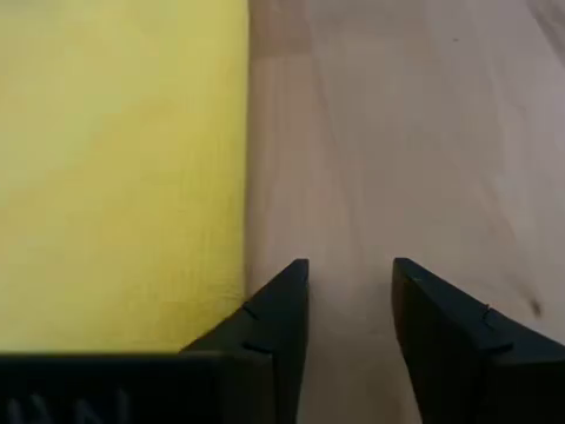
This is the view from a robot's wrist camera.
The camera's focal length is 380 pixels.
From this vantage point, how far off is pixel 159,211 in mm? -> 127 millimeters.
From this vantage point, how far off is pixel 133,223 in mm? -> 126 millimeters.
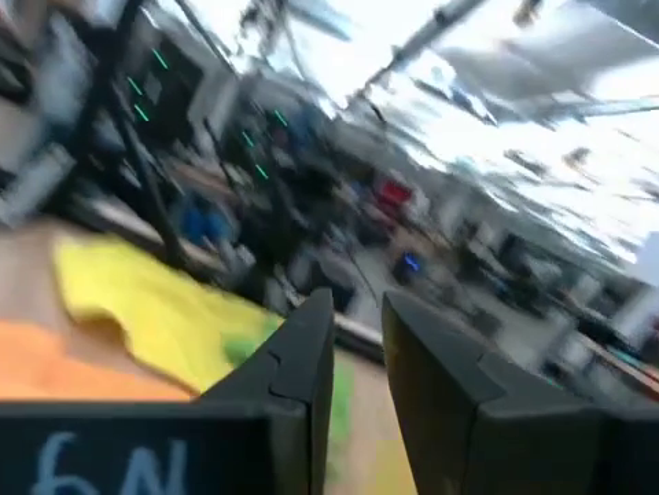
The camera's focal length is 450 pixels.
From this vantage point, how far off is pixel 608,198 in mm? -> 4089 millimeters.
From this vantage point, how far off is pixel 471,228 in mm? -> 4457 millimeters.
